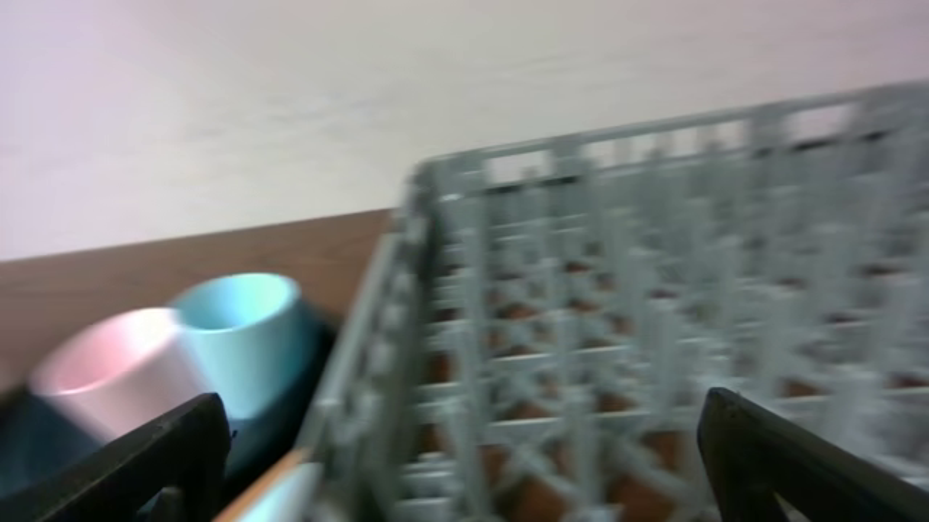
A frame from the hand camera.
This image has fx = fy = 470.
(1) To land on the large grey plastic dishwasher rack at (624, 267), should the pink cup at (118, 377) move up or down on screen?
Solution: up
(2) which direction does the large grey plastic dishwasher rack at (624, 267) need to be dragged to reach the pink cup at (118, 377), right or left?
Solution: left
(3) From the camera's view, to reach the large grey plastic dishwasher rack at (624, 267), which way must the light blue cup at (234, 311) travel horizontally?
Solution: right
